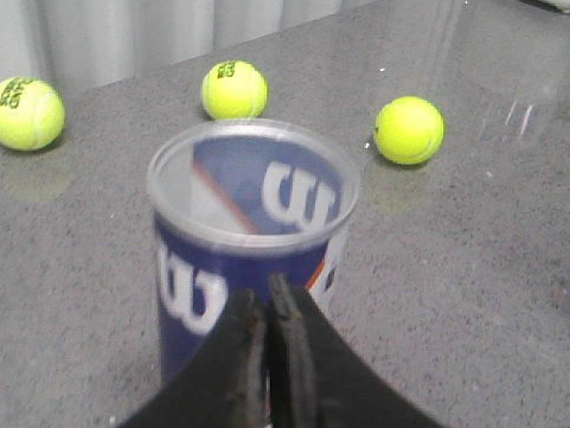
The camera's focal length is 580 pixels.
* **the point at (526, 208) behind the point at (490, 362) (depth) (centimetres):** 14.9
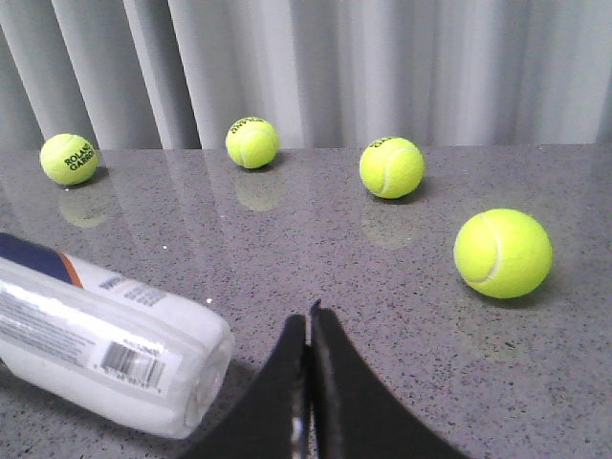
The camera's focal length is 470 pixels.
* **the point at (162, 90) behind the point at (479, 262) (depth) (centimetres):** 35.3
